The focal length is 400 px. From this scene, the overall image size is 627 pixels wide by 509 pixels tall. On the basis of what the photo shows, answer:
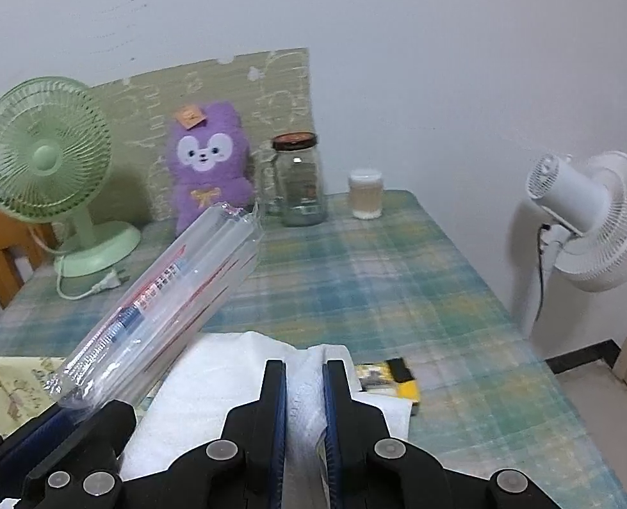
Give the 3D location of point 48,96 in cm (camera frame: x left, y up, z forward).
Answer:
(35.9, 22.2, 42.1)

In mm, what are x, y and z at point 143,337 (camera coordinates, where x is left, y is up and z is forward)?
(58, -28, 124)

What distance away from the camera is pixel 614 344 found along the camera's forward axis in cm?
112.1

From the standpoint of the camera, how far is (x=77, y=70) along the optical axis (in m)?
0.57

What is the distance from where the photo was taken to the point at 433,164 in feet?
2.44

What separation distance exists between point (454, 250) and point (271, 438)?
1.651ft

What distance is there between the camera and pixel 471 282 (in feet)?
1.54

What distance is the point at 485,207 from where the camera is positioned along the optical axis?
0.80m

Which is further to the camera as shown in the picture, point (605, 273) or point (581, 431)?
point (605, 273)

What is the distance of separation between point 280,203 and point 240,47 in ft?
0.94

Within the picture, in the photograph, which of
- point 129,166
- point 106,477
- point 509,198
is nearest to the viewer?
point 106,477

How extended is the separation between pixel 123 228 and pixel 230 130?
0.873ft

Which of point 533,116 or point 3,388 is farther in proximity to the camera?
point 533,116

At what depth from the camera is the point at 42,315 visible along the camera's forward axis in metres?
0.48

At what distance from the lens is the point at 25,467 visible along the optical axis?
0.09 m

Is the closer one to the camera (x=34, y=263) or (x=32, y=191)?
(x=32, y=191)

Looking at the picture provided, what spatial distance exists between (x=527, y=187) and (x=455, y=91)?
0.750ft

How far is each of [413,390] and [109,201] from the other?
66.3 centimetres

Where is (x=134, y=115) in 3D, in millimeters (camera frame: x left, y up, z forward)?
(321, 256, 633)

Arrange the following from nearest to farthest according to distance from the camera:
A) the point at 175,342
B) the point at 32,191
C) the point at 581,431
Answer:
the point at 175,342 → the point at 581,431 → the point at 32,191

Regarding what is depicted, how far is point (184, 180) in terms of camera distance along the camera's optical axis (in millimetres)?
614

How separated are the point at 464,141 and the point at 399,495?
2.531ft

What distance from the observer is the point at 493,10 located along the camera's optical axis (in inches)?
23.65
